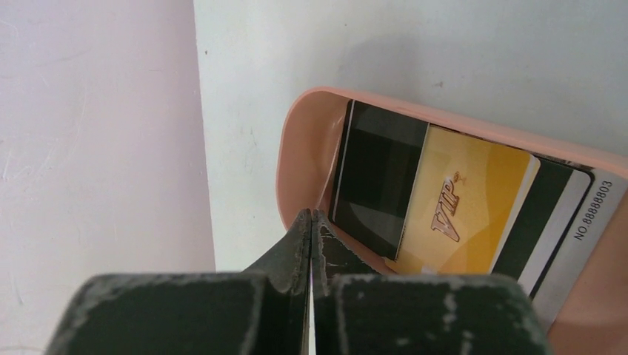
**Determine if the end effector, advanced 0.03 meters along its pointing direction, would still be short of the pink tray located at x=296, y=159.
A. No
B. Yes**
B.

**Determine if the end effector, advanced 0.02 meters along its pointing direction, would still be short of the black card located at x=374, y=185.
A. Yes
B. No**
A.

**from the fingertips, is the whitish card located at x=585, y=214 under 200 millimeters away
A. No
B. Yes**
B.

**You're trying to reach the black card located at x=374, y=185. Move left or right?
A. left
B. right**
B.

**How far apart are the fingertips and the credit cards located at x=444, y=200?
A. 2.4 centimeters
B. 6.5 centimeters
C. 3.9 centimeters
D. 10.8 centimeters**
B.

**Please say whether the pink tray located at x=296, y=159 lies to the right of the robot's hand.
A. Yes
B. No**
B.

